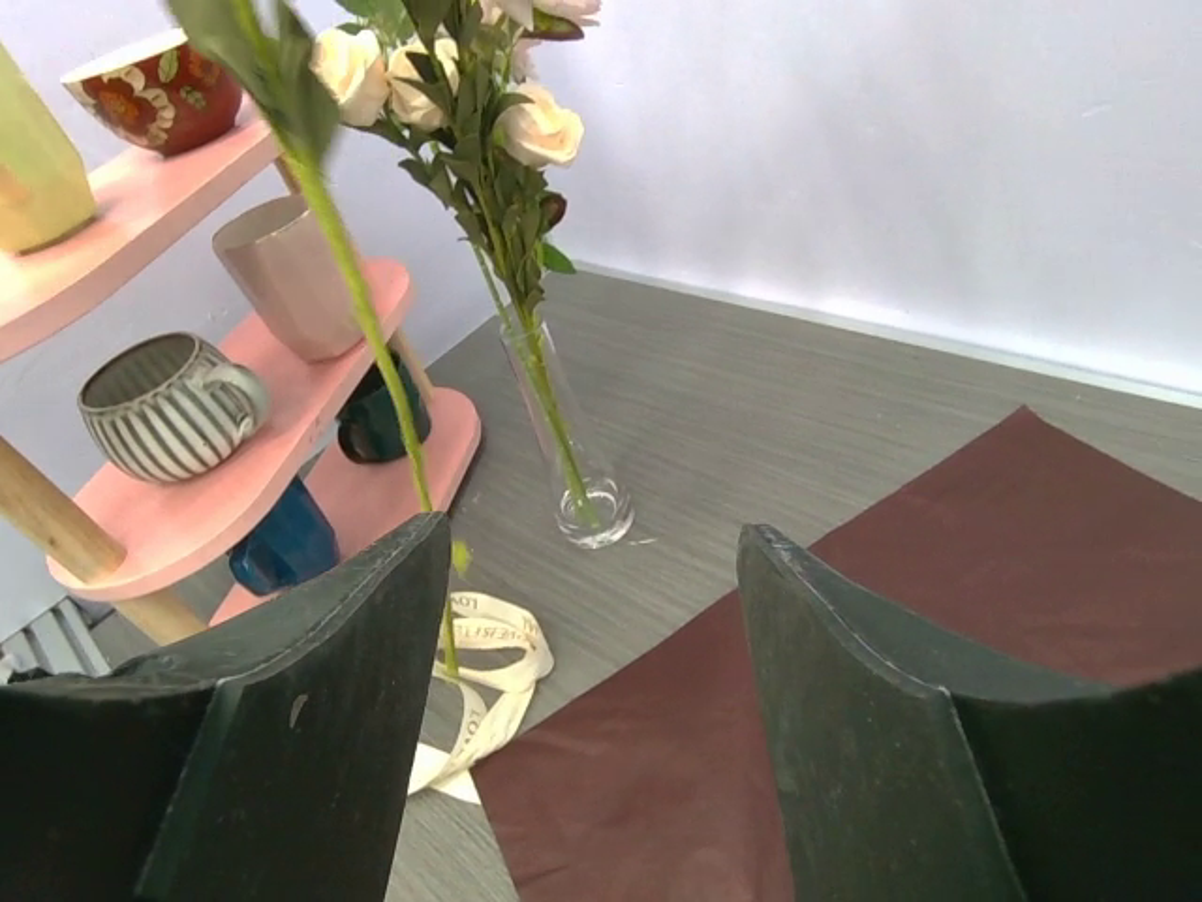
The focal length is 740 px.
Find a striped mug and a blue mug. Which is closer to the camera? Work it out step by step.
Striped mug: at (169, 408), depth ≈ 47.1 cm
Blue mug: at (290, 549), depth ≈ 59.3 cm
Comparison: 47.1 < 59.3
Closer: striped mug
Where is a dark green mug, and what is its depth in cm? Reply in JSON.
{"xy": [369, 427], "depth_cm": 70.6}
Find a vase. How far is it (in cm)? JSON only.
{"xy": [594, 512], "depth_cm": 62.5}
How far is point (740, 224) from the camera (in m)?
0.816
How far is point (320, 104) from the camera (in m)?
0.212
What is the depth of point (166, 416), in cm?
47.0
